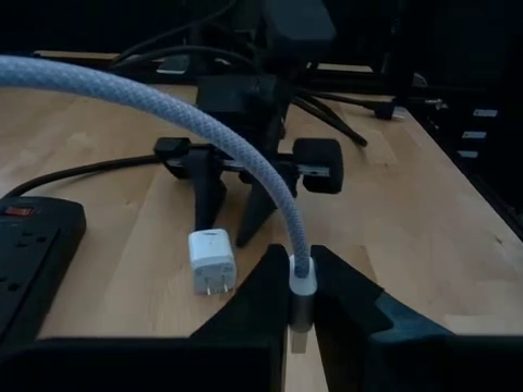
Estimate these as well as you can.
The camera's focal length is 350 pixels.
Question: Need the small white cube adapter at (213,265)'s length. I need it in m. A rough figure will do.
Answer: From one end to the other, the small white cube adapter at (213,265) is roughly 0.05 m.

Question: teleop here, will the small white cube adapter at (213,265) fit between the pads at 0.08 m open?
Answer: yep

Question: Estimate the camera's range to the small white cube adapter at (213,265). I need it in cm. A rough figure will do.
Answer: In camera coordinates, the small white cube adapter at (213,265) has a depth of 26 cm.

